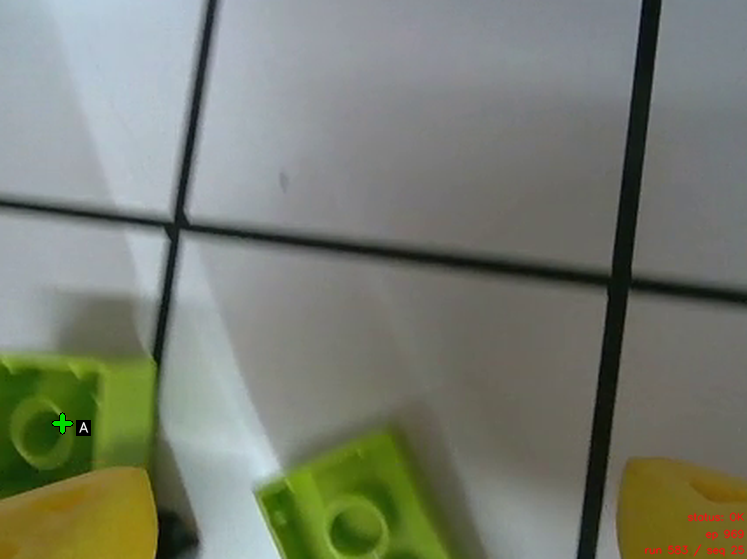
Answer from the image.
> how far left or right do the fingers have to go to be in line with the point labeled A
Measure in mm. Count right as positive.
-67
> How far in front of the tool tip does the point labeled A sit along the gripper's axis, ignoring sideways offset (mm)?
45
